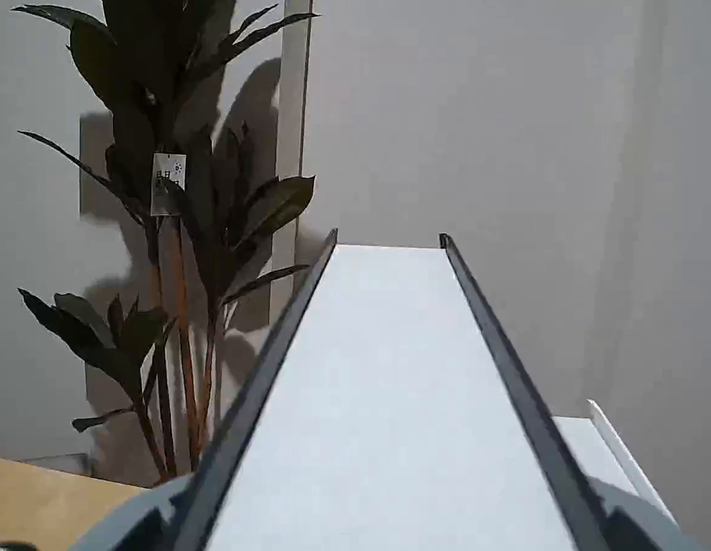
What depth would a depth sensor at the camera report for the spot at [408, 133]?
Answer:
About 1.46 m.
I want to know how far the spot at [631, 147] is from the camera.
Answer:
Approximately 1.30 m.
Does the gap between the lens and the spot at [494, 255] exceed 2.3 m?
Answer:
nope
